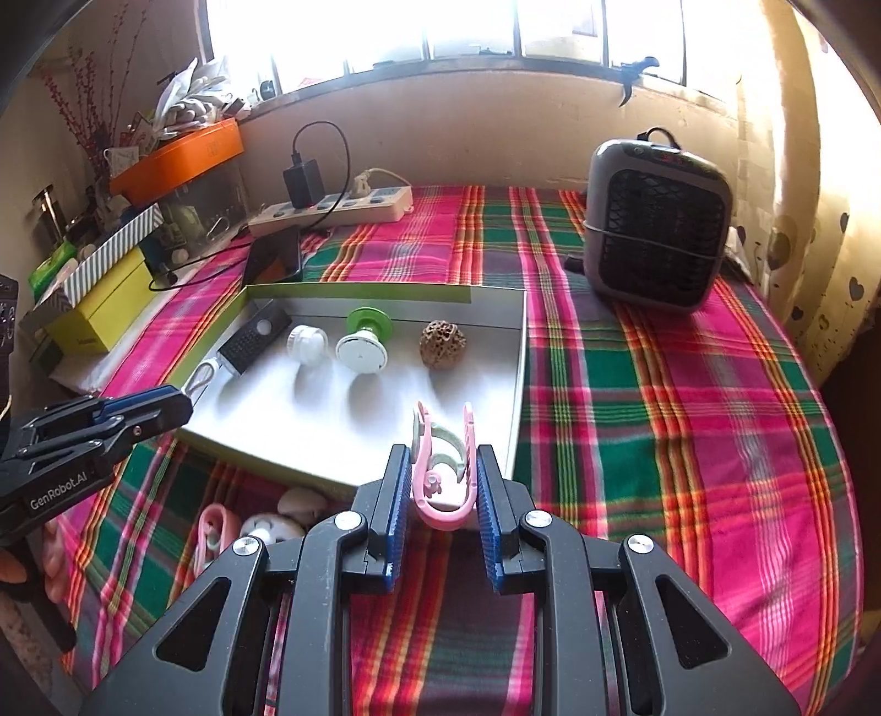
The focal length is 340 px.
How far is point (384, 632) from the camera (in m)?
0.12
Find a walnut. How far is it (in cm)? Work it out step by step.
Pixel: (441, 344)
Edge pixels: (440, 368), (445, 321)
Size in pixels = √((445 - 440)² + (368 - 321)²) = 47 px
Real size ≈ 3.0 cm
Distance from the camera = focal length × real size / size in pixels = 340 × 3.0 / 47 = 21.7 cm
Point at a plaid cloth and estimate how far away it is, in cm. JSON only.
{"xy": [686, 431], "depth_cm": 16.6}
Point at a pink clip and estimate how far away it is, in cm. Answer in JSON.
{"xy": [427, 478], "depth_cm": 11.4}
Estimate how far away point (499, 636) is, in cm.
11.3
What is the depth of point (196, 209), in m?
0.43
